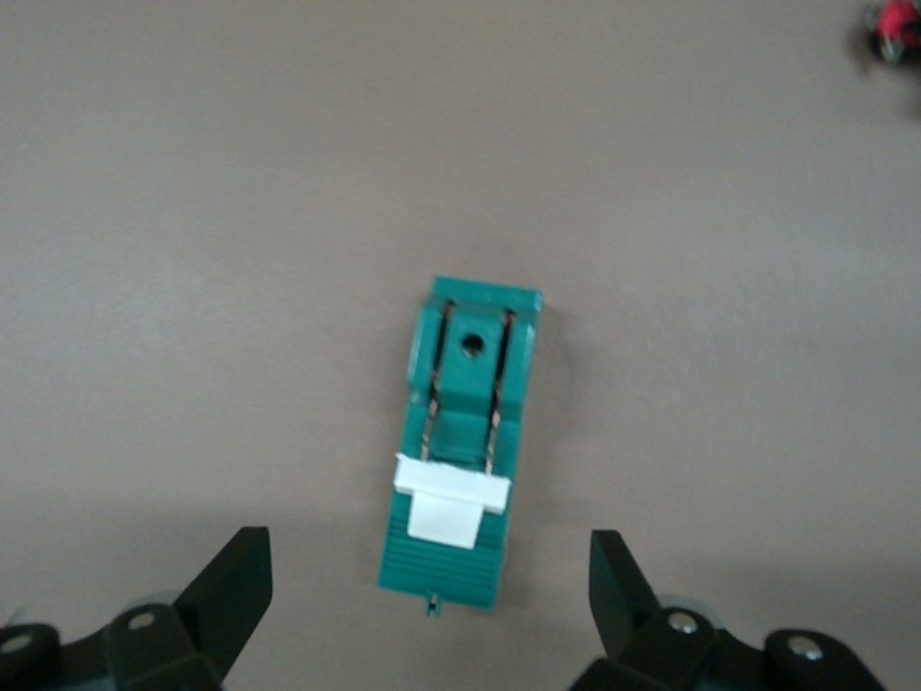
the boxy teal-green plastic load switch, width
I'd say 4.3 cm.
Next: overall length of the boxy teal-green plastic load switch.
12.3 cm end to end.
